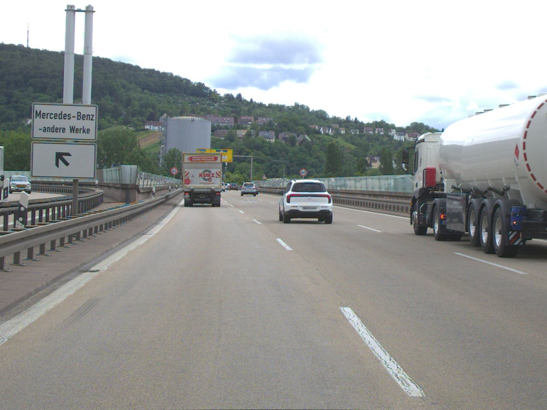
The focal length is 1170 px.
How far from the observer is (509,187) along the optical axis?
25.4 m

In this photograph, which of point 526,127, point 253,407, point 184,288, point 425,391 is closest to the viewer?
point 253,407

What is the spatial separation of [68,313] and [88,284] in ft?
12.2

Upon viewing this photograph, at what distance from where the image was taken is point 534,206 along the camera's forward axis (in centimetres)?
2288

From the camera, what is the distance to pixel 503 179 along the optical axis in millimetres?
25698

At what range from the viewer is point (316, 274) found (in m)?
19.5

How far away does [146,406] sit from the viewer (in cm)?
803

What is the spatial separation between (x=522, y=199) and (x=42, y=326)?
15.4 meters

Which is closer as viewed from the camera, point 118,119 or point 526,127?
point 526,127

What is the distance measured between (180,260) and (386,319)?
9.67 meters

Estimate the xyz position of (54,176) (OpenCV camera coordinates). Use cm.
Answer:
(-539, -69, 2882)

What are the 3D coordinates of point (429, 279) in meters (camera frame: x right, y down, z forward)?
(2.46, 1.18, 18.52)

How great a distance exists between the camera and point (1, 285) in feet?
51.5

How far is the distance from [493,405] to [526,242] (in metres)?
15.2

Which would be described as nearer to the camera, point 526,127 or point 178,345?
point 178,345

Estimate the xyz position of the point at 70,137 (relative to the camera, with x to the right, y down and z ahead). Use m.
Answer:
(-5.01, -1.64, 28.84)

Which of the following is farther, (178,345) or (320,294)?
(320,294)

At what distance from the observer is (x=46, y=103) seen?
31064 mm

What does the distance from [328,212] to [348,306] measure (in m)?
28.7

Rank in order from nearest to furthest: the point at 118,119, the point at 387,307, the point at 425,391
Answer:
the point at 425,391, the point at 387,307, the point at 118,119

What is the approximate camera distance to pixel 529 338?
11.9 meters

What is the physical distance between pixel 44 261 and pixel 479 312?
888 cm

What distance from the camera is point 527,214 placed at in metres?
23.1
